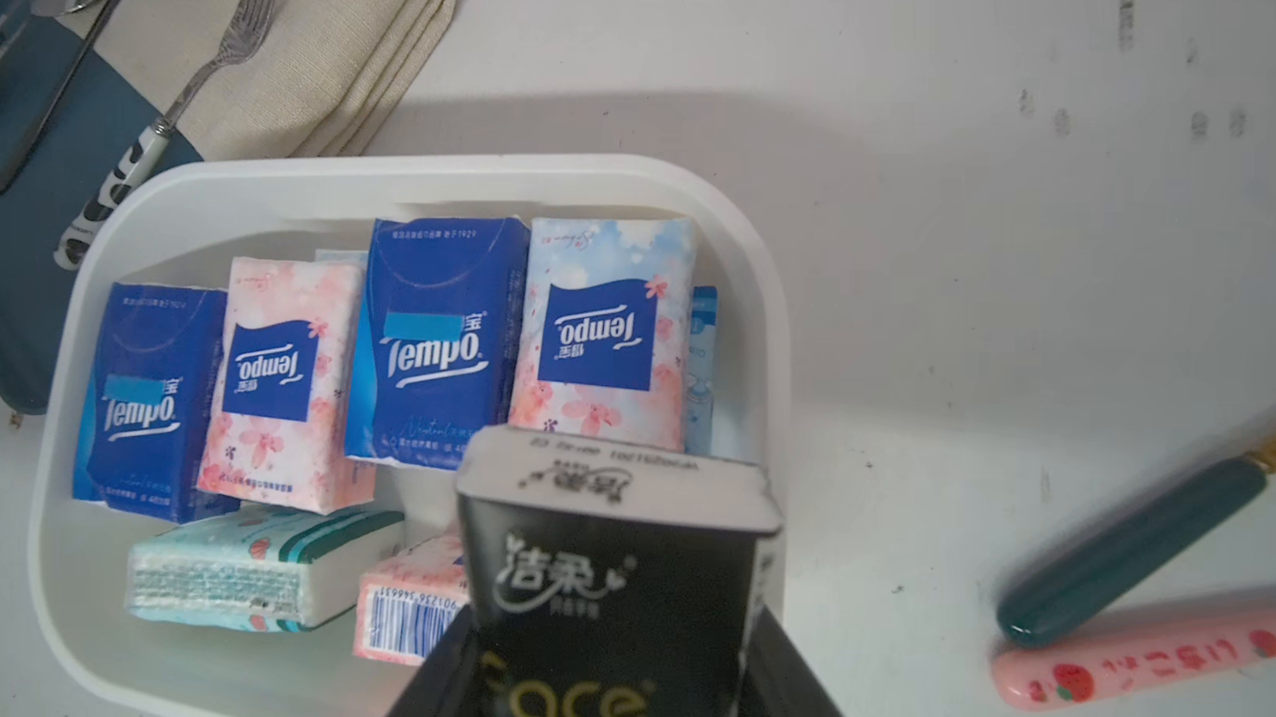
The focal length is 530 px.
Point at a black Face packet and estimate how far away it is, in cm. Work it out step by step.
Position in the image: (607, 560)
Edge pixels: (470, 589), (746, 634)
Apparent size = sqrt((746 - 470)^2 + (634 - 589)^2) = 280 px
True size: about 3.4 cm
Distance from the camera = focal length * true size / apparent size = 530 * 3.4 / 280 = 6.4 cm
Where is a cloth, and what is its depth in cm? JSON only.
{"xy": [307, 30], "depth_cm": 23.4}
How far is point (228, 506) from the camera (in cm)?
19.4
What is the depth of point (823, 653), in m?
0.18
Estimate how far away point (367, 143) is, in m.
0.25
